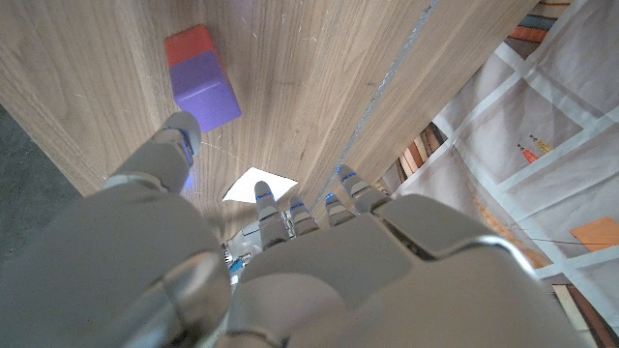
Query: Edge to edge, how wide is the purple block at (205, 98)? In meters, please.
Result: I'd estimate 0.042 meters.
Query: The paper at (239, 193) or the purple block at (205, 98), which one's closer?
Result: That's the purple block.
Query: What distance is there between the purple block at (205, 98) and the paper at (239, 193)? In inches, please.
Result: The distance is about 12.2 inches.
